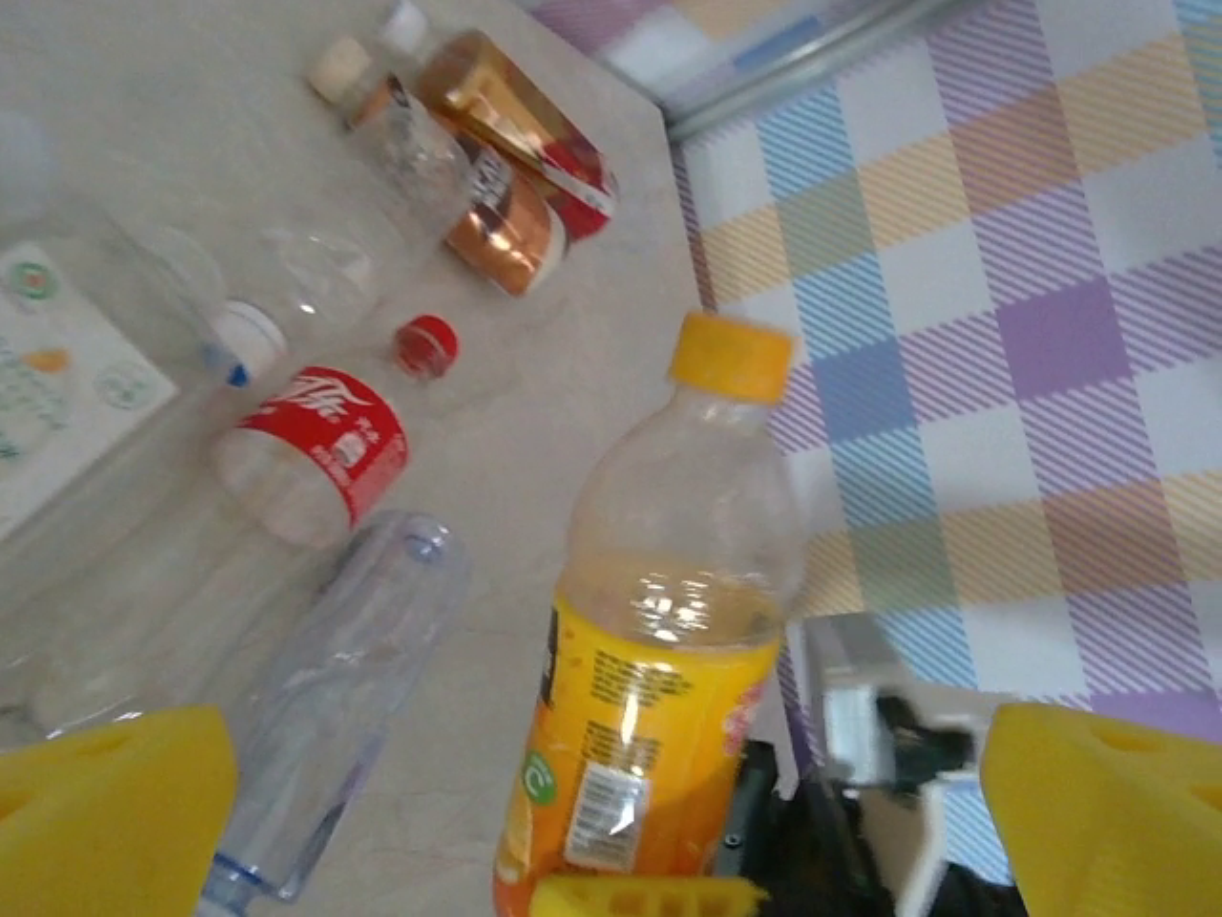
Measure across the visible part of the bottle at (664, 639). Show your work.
True size: about 15.5 cm
Edges: (611, 873), (737, 321)
Size in the image = sqrt((737 - 611)^2 + (873 - 321)^2) = 566 px
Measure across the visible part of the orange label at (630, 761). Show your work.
True size: about 6.0 cm
Edges: (530, 739), (733, 785)
Size in the image = sqrt((733 - 530)^2 + (785 - 739)^2) = 208 px
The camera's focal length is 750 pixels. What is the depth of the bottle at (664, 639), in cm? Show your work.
Distance from the camera = focal length * true size / size in the image = 750 * 15.5 / 566 = 20.5 cm
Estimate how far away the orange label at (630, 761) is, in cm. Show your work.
Distance from the camera = focal length * true size / size in the image = 750 * 6.0 / 208 = 21.6 cm
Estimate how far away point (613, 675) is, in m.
0.196
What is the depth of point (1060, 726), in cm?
8.1
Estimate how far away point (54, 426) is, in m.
0.222
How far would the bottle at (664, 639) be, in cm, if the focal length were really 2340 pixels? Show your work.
Distance from the camera = focal length * true size / size in the image = 2340 * 15.5 / 566 = 64.1 cm
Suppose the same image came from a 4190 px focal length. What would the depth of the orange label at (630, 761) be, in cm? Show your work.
Distance from the camera = focal length * true size / size in the image = 4190 * 6.0 / 208 = 120.9 cm
